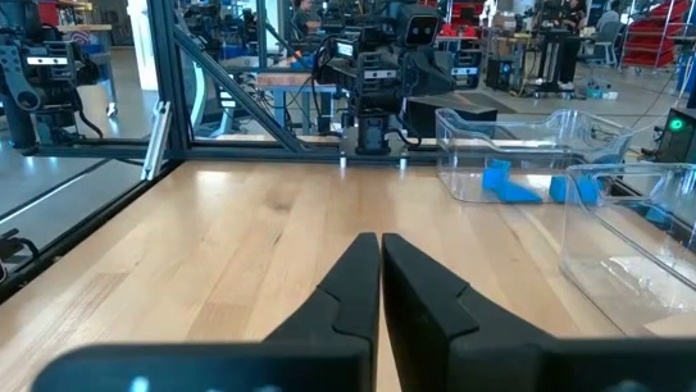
Q1. How far is the spot at pixel (x=581, y=5) from me, looking through this camera?
A1. roughly 430.4 cm

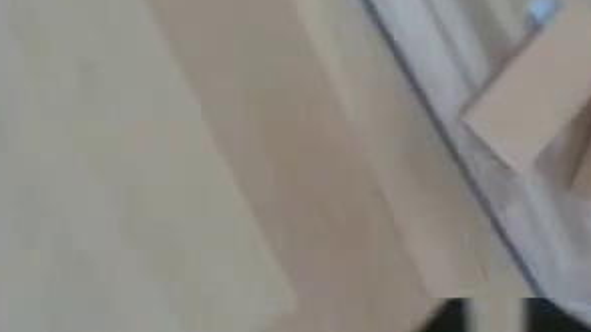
Q2. How far is the spot at pixel (x=541, y=131) from me, looking through this camera?
A2. roughly 24.0 cm

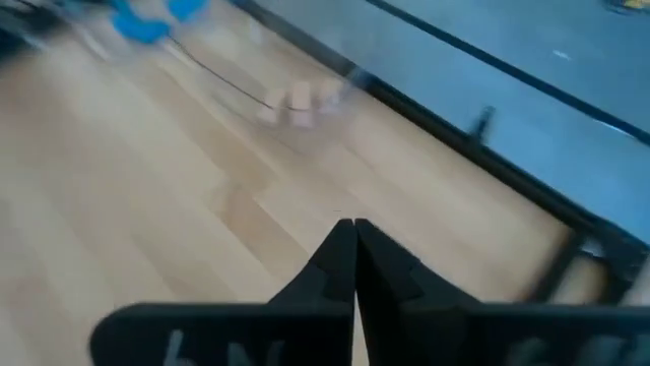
Q3. How far is the spot at pixel (x=261, y=89) from me, looking through this camera?
A3. roughly 53.2 cm

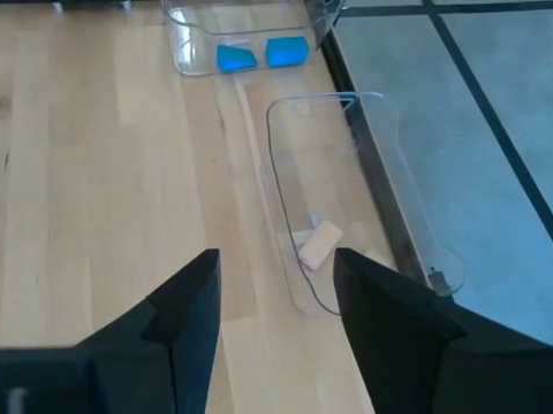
Q4. How far is the spot at pixel (x=434, y=321) from me, looking through this camera?
A4. roughly 6.6 cm

